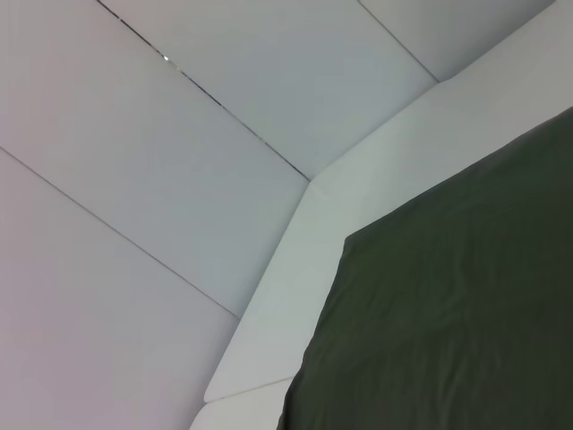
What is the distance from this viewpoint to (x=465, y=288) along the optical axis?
1.778 feet

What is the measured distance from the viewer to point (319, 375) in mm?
662

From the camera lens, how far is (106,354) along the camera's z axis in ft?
3.008

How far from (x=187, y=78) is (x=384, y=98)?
41.1cm

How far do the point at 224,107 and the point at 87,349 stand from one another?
0.564 m

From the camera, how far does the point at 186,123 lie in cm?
112.3

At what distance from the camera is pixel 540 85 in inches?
27.48

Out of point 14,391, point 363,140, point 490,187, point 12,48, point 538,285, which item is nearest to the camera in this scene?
point 538,285

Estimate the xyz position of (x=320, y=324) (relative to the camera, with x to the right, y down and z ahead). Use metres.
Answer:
(0.040, 0.150, 0.751)

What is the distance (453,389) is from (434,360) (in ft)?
0.150

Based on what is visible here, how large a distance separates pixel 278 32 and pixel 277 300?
1.627ft

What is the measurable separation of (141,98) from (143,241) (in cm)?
28.7

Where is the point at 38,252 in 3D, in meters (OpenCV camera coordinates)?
(-0.418, 0.059, 0.903)

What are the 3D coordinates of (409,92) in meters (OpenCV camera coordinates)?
(0.227, -0.240, 1.051)

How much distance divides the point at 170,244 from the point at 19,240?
0.258 metres

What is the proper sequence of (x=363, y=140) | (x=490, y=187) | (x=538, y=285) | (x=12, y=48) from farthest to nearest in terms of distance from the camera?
(x=363, y=140) → (x=12, y=48) → (x=490, y=187) → (x=538, y=285)

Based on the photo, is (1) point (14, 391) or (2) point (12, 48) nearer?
(1) point (14, 391)

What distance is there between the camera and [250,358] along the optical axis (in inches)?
35.03

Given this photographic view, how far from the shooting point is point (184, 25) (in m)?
1.052

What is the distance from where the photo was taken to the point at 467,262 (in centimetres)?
56.7

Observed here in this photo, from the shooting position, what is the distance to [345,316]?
2.330ft

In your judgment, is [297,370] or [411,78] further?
[411,78]

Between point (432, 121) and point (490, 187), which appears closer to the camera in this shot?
point (490, 187)
